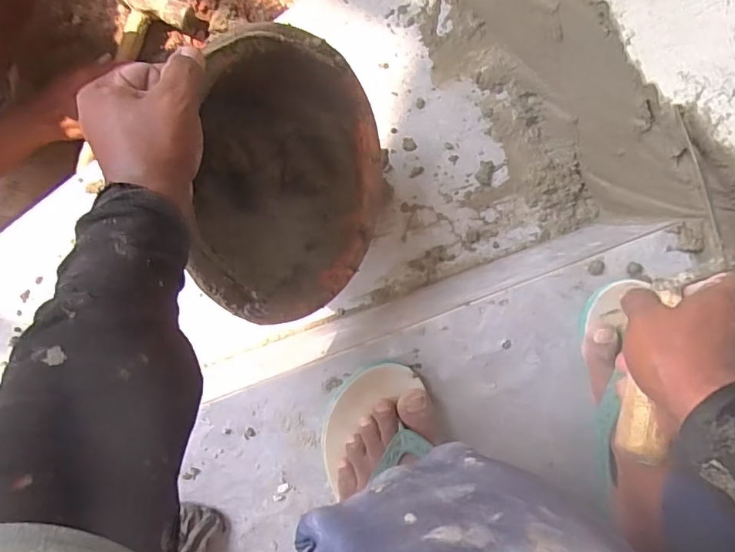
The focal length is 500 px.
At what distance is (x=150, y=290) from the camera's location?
27.7cm

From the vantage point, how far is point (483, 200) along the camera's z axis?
66.1 cm

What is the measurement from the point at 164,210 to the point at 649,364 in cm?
32.2

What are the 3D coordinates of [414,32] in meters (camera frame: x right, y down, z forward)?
(0.061, -0.314, 0.650)

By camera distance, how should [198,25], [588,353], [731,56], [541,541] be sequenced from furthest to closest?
[198,25], [588,353], [731,56], [541,541]

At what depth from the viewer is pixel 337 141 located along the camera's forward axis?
545 millimetres

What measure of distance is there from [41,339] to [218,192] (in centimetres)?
27.4

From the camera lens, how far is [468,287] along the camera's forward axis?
2.043ft

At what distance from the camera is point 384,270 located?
65.0 centimetres

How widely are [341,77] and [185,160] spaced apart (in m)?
0.217

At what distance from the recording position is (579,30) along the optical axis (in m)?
0.529

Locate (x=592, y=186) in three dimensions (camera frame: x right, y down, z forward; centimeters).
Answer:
(29.7, -11.8, 66.8)

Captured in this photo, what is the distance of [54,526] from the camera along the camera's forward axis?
18.5 centimetres

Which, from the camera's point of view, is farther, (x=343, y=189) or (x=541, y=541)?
(x=343, y=189)

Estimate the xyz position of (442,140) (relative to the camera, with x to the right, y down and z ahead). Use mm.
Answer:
(97, -176, 656)

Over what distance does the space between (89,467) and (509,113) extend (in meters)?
0.623

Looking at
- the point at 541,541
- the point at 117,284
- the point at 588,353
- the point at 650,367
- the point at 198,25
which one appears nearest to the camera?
the point at 541,541

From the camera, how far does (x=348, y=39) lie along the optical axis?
63.8cm

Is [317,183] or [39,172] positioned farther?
[39,172]

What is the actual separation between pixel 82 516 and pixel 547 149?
0.642 m

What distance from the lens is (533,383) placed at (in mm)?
526

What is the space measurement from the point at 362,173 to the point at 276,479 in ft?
1.072
